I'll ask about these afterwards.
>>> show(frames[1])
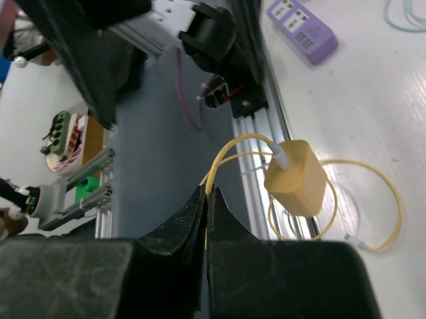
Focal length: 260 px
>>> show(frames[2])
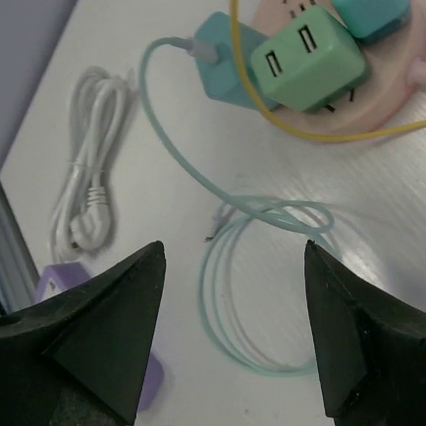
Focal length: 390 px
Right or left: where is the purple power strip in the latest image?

left

